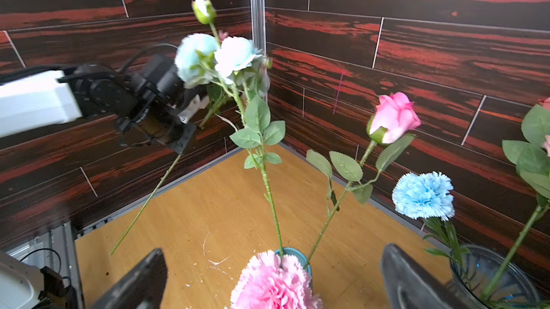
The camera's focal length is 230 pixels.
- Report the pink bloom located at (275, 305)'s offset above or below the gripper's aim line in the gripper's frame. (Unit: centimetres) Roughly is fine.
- 11 cm down.
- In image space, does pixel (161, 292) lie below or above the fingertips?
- Below.
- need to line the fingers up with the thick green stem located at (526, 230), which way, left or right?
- Right.
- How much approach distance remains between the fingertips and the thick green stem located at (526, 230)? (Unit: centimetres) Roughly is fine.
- 16 cm.
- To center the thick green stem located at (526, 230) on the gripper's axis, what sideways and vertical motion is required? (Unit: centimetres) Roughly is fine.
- 36 cm right; 17 cm down.
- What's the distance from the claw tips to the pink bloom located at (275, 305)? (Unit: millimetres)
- 117 mm.
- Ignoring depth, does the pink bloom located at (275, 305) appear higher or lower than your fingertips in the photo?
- Lower.
